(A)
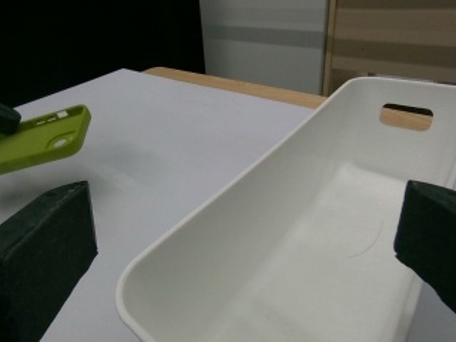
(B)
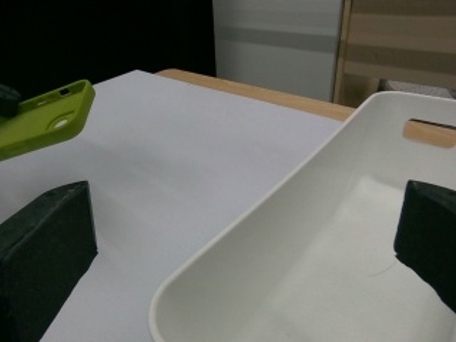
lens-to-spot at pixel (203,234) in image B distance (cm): 27.8
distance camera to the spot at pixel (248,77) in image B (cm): 181.0
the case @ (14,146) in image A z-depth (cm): 30.6
